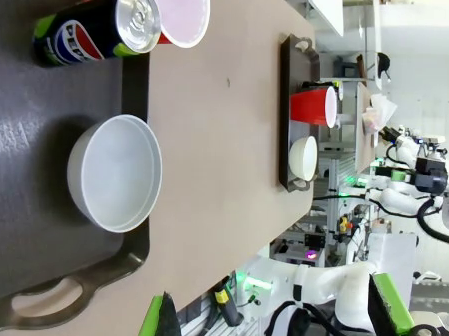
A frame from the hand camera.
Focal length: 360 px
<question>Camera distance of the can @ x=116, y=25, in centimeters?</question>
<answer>22.5 cm</answer>
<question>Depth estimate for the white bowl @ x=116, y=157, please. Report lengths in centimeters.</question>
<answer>36.5 cm</answer>
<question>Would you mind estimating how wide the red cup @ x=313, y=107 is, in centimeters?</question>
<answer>7.8 cm</answer>
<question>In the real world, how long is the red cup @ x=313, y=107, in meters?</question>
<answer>0.114 m</answer>
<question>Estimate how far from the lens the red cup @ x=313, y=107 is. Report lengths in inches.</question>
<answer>32.7 in</answer>
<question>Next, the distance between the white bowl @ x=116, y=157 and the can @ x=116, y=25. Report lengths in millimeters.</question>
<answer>175 mm</answer>
